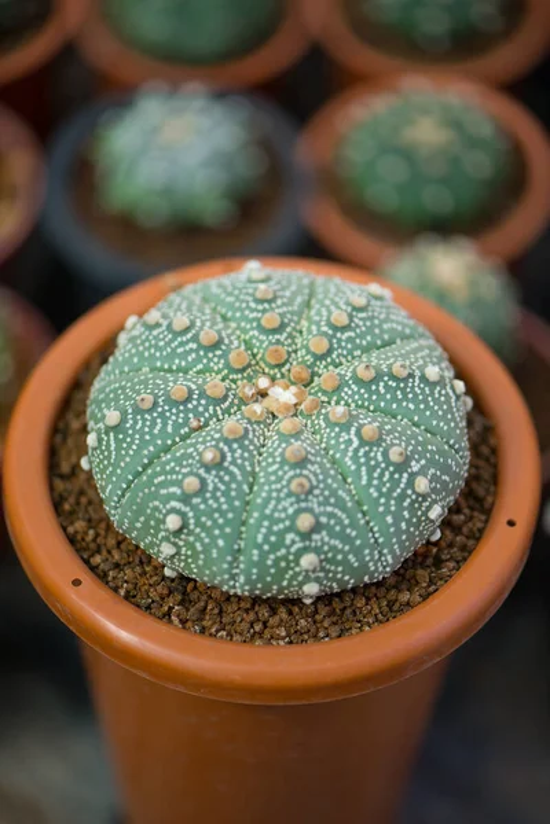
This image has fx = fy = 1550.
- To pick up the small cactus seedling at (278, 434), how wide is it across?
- I'd say 5.8 cm.
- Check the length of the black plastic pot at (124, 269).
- Roughly 7.4 cm at its longest.
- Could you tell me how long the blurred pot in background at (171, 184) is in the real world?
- I make the blurred pot in background at (171, 184) about 7.1 cm.
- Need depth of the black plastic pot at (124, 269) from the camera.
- Its depth is about 41.9 cm.
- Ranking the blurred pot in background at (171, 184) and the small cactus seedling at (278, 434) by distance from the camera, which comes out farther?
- The blurred pot in background is farther.
